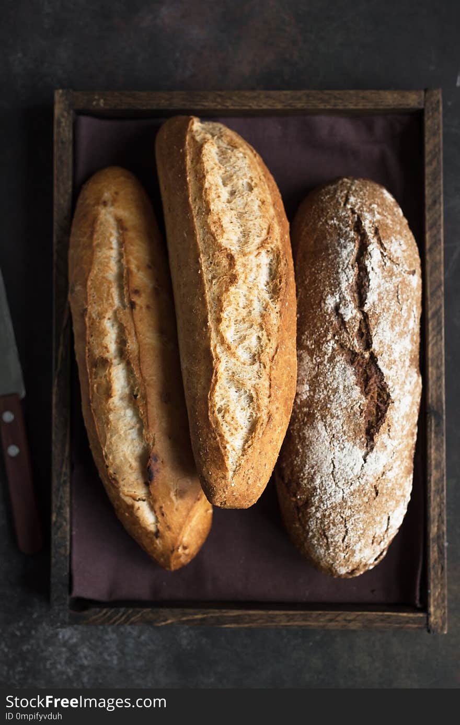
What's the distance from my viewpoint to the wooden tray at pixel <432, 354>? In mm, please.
602

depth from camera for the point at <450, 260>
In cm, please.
64.6

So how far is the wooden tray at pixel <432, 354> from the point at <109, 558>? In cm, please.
28.4

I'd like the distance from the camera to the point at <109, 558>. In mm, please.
615

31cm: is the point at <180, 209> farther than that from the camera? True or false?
true

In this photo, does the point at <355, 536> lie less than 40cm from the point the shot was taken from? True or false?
false

